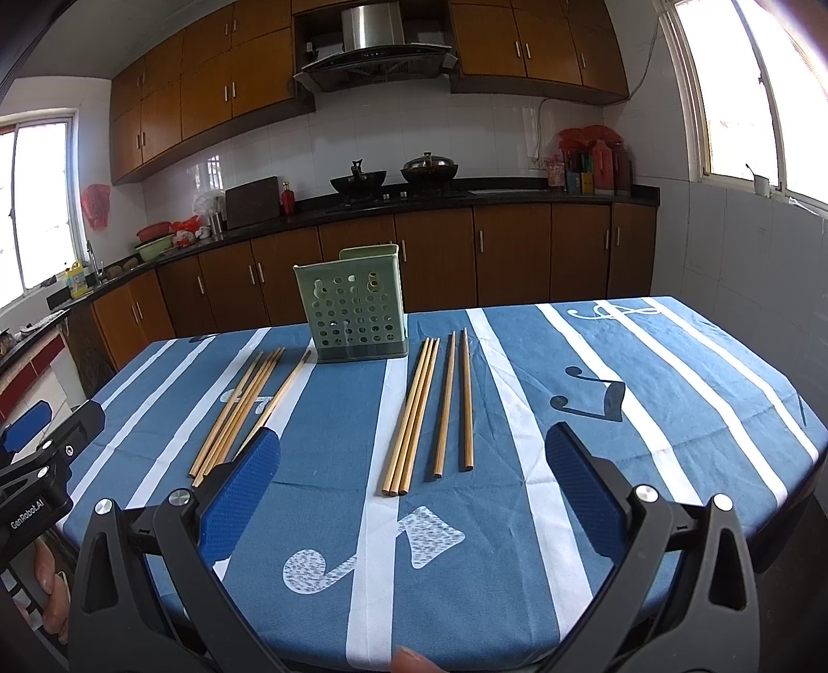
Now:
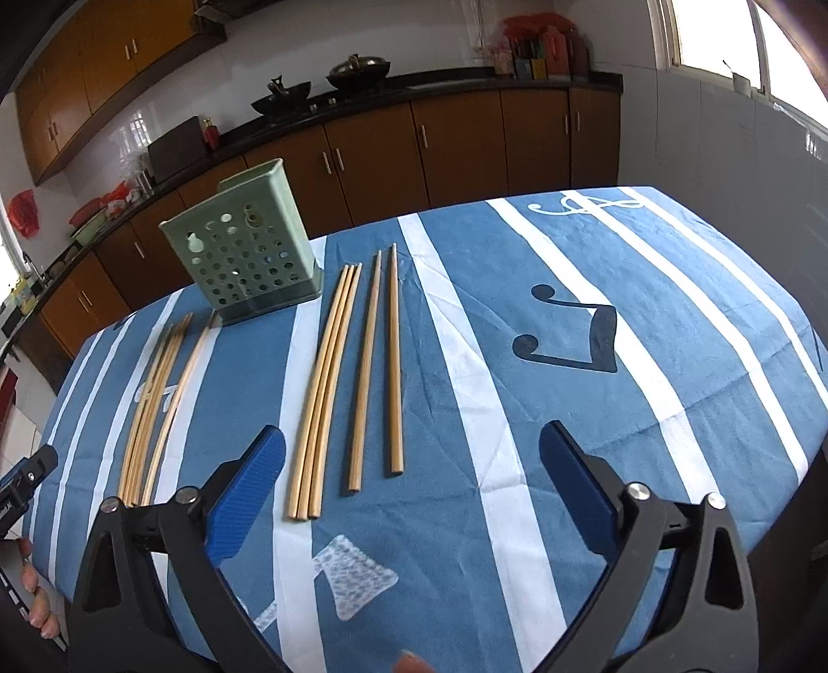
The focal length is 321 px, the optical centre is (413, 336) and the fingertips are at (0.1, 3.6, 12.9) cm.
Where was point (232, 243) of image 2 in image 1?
[351, 298]
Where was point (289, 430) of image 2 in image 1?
[383, 439]
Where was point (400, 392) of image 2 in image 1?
[472, 422]
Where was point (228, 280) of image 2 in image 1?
[336, 327]
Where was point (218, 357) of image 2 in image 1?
[314, 385]
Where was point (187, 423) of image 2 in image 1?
[283, 425]
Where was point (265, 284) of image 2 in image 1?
[366, 338]
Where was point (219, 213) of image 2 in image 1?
[347, 273]
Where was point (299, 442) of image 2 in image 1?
[393, 446]
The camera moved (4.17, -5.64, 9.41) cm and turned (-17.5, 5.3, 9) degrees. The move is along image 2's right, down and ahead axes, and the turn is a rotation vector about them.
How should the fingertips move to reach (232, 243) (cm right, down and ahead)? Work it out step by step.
Match in image 1: (351, 298)
Lens distortion: too large to triangulate
Depth by eye: about 25.2 cm
Right of the camera: about -16.7 cm
Down from the camera: about -8.6 cm
Offset = (right, down, depth) - fingertips = (-16.7, -8.6, 25.2) - (0.1, 3.6, 12.9) = (-16.8, -12.2, 12.3) cm
Between the fingers? no
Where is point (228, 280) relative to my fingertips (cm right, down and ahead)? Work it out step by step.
Match in image 1: (336, 327)
Lens distortion: too large to triangulate
Depth by eye: about 28.1 cm
Right of the camera: about -18.7 cm
Down from the camera: about -5.6 cm
Offset = (right, down, depth) - fingertips = (-18.7, -5.6, 28.1) - (0.1, 3.6, 12.9) = (-18.8, -9.2, 15.2) cm
Between the fingers? no
